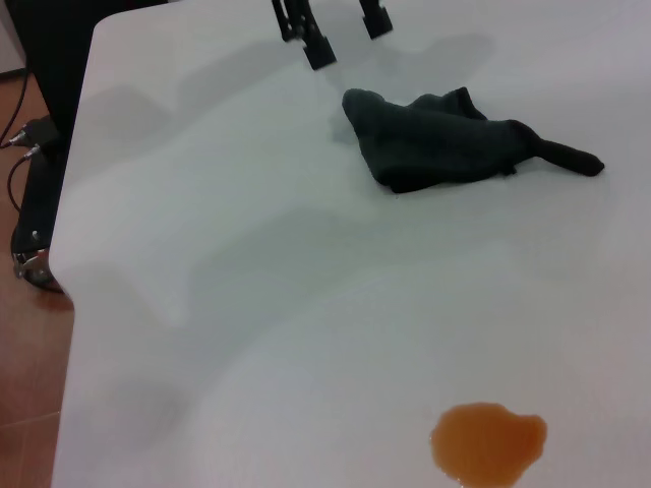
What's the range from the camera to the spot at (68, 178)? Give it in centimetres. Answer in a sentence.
The depth of the spot at (68, 178) is 47.7 cm.
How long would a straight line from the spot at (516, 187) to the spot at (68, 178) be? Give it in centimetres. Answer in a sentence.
Between the spot at (516, 187) and the spot at (68, 178), the distance is 33.2 cm.
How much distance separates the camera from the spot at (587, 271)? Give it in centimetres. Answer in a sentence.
From where the picture was taken, the spot at (587, 271) is about 36.5 cm away.
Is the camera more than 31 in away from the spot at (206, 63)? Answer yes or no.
no
